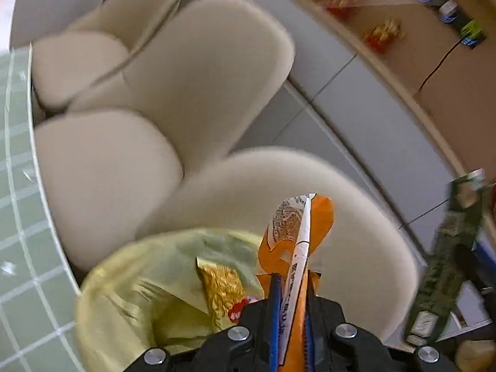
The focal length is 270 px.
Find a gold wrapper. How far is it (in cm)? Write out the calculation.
Position in the image: (221, 288)
Edges: (204, 295), (243, 284)
Apparent size = sqrt((243 - 204)**2 + (295 - 284)**2) = 41 px
Real size ~ 4.3 cm
Depth = focal length * real size / apparent size = 270 * 4.3 / 41 = 28.3 cm
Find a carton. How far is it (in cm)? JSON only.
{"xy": [447, 262], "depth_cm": 17.2}
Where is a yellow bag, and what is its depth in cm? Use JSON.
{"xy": [152, 284], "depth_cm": 21.3}
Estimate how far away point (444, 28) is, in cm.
57.7
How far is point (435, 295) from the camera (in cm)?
17.9
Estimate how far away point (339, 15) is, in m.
0.705
